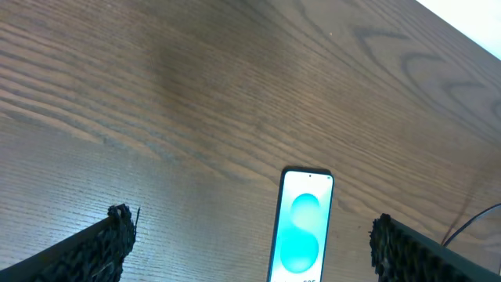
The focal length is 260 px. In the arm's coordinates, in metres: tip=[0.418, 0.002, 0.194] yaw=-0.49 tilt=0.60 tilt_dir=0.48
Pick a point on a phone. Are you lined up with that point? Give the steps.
Phone: pixel (307, 183)
Spot straight below the gripper: (185, 176)
Offset right in the picture ≈ 0.149 m
Offset up in the picture ≈ -0.014 m
Picture right, in the arm's axes = (cos(yaw), sin(yaw)) = (cos(-0.49), sin(-0.49)) = (0.882, -0.471)
Picture up, in the arm's axes = (-sin(yaw), cos(yaw)) = (0.471, 0.882)
Move = offset right · picture right + offset up · picture up = 0.149 · (0.882, -0.471) + (-0.014) · (0.471, 0.882) = (0.125, -0.083) m
New position = tip + move = (0.418, 0.002) + (0.125, -0.083) = (0.543, -0.081) m
Length of the move = √(0.125² + (-0.083)²) = 0.150 m
Lined up (within 0.02 m)? 0.150 ≥ 0.02, so no
